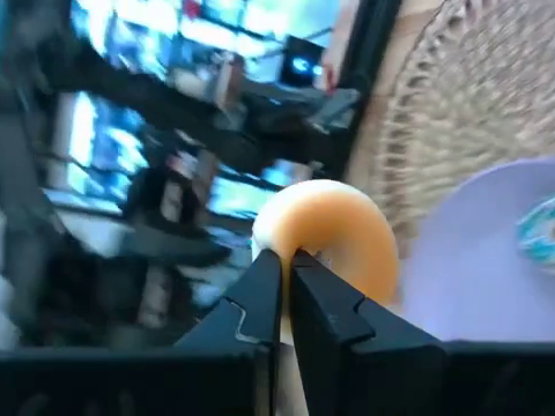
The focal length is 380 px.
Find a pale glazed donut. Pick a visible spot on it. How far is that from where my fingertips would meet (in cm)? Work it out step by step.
Where the fingertips would meet: pixel (291, 270), depth ~ 10.9 cm
Pale glazed donut: pixel (319, 215), depth ~ 11.1 cm
Ahead = object depth - fingertip depth = 11.1 - 10.9 = 0.2 cm
Right of the fingertips ~ 0.8 cm
Down from the fingertips ~ -1.6 cm
Total distance = sqrt(ahead**2 + right**2 + down**2) = sqrt(0.2**2 + 0.8**2 + (-1.6)**2) = 1.8 cm
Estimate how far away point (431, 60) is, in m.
0.387
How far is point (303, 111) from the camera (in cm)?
50.4
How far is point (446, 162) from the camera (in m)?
0.344
